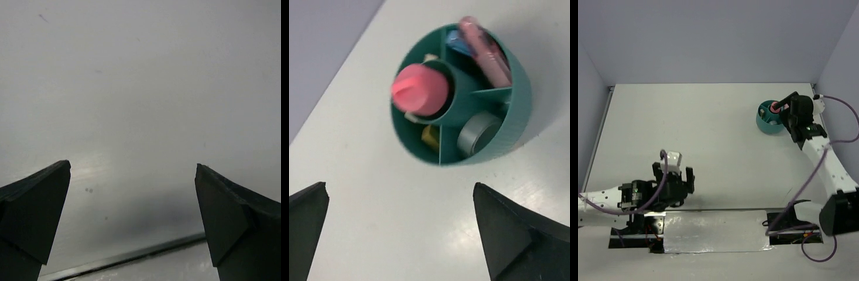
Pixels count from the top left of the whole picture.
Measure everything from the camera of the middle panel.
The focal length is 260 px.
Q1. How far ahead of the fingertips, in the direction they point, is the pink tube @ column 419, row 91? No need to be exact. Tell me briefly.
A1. Something like 95 millimetres.

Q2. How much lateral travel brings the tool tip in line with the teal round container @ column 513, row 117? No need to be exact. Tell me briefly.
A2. 101 millimetres right, roughly.

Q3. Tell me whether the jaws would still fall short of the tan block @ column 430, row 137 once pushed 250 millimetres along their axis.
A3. no

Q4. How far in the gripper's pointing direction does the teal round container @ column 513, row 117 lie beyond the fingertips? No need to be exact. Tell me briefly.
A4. 100 millimetres ahead.

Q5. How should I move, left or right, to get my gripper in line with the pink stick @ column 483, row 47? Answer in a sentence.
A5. It's right for the pink stick @ column 483, row 47.

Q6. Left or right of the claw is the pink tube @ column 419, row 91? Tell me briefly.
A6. Right, that's it.

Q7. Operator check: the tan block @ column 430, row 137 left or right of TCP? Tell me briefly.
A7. Hmm, right.

